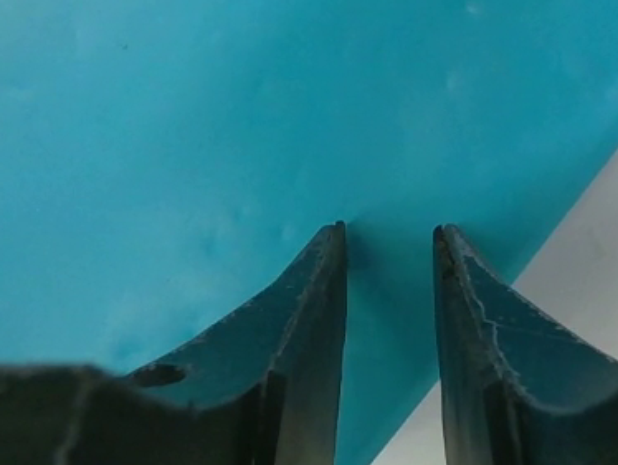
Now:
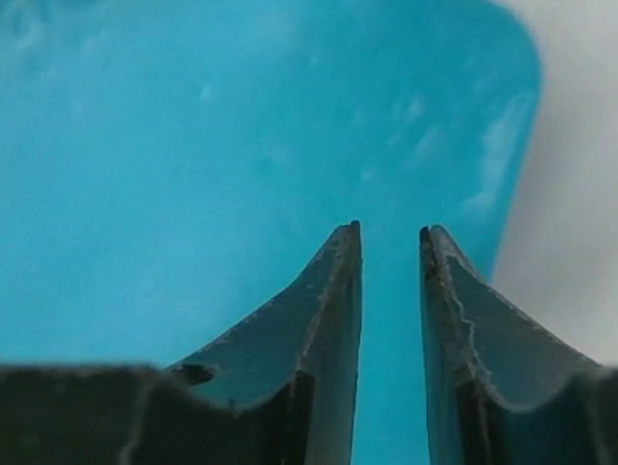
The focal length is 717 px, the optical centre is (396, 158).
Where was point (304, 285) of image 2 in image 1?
on the gripper
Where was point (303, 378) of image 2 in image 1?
on the gripper
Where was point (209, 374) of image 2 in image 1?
on the gripper
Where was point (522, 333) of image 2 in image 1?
on the gripper
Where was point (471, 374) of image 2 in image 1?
on the gripper
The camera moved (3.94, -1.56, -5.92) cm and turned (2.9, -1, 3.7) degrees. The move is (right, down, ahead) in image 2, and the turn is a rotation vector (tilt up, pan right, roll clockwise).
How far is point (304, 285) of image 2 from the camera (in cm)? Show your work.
Match in image 1: it moves with the camera, so can't triangulate
Depth by eye ≈ 10.8 cm
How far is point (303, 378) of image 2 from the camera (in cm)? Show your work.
Match in image 1: it moves with the camera, so can't triangulate
Depth by eye ≈ 7.3 cm
